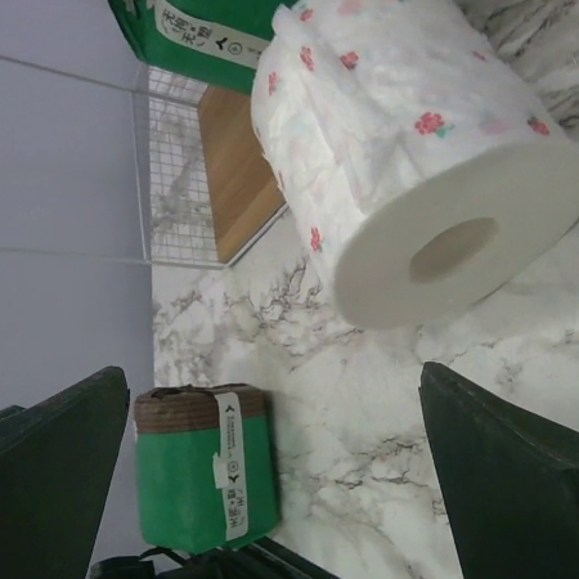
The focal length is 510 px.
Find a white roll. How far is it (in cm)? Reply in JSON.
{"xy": [431, 176], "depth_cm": 15.7}
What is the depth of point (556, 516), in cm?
7.1
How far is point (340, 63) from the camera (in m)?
0.187
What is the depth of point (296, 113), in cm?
20.3
